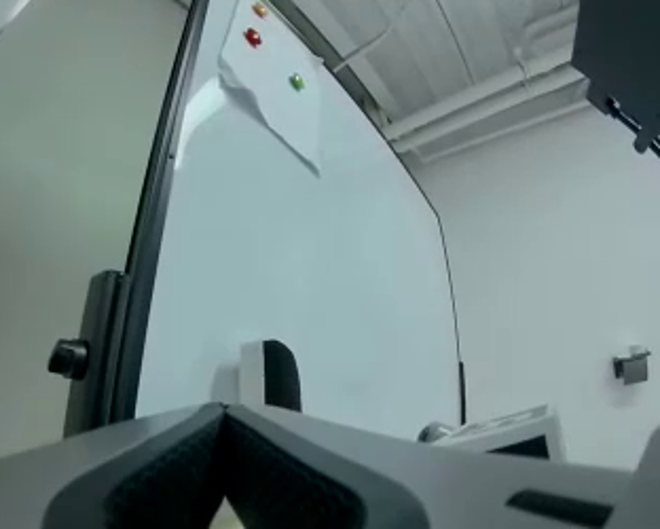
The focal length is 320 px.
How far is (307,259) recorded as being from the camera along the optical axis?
392mm

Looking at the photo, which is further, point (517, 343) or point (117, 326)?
point (517, 343)

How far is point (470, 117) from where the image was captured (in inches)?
75.69

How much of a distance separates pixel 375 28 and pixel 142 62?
1.413m

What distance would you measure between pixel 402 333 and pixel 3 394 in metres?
0.811

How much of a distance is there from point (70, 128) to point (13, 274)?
415 millimetres

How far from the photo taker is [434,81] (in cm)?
209.9

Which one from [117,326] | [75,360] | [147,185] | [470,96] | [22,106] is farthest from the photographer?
[470,96]

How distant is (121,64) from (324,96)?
718 millimetres

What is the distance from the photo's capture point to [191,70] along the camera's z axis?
27.6 centimetres

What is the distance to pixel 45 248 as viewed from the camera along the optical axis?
506 millimetres

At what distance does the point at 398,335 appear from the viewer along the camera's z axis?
635 millimetres

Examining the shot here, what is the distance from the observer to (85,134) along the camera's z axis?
62.5 centimetres

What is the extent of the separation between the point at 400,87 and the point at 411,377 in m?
2.080

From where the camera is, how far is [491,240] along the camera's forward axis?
2.012 meters

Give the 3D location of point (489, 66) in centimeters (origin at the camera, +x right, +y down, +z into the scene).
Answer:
(115.3, -128.8, 198.9)

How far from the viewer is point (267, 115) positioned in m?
0.380

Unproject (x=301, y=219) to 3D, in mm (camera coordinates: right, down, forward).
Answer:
(-34, -57, 398)

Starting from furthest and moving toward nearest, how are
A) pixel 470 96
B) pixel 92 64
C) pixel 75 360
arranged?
pixel 470 96 → pixel 92 64 → pixel 75 360

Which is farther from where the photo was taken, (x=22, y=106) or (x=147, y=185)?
(x=22, y=106)

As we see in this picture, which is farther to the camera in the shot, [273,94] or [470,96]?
[470,96]

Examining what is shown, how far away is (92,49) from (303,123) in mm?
801

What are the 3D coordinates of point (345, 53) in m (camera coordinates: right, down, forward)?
(0.148, -1.152, 1.622)
